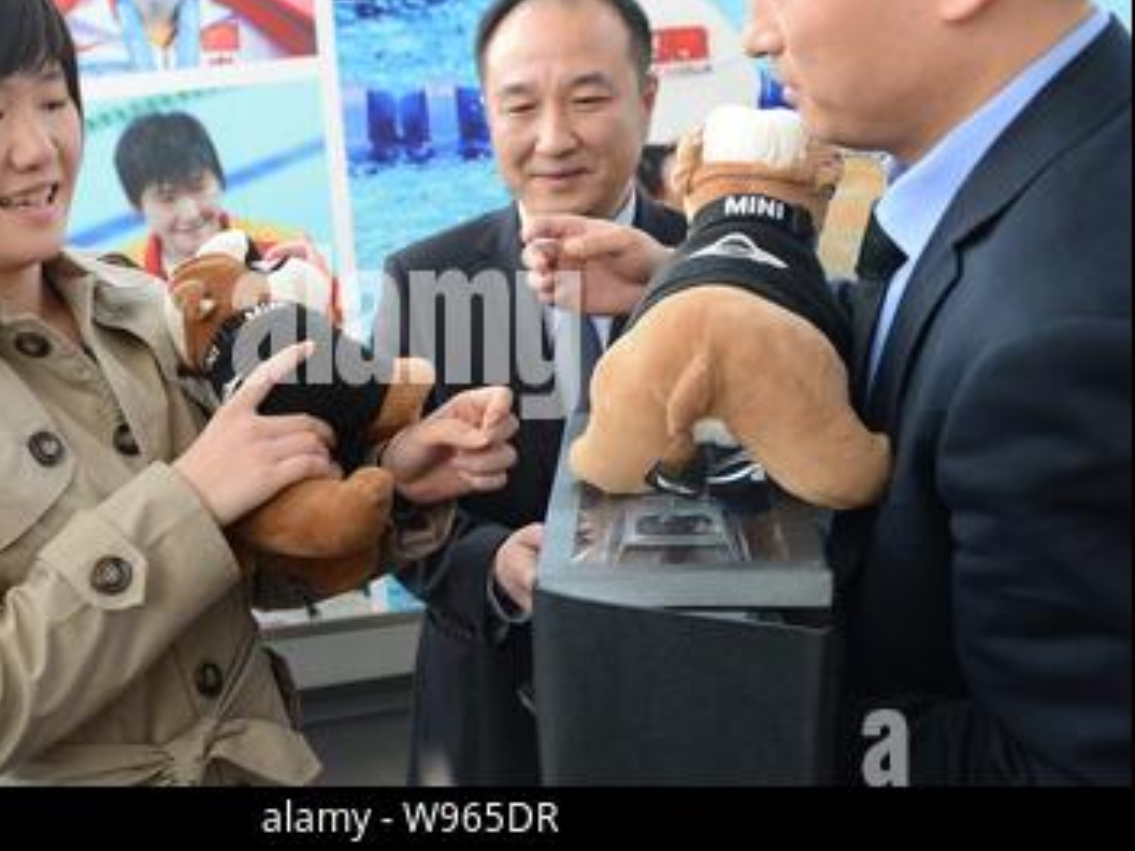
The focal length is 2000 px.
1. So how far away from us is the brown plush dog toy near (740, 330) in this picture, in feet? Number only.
4.5
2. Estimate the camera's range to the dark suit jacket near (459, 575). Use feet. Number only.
5.9
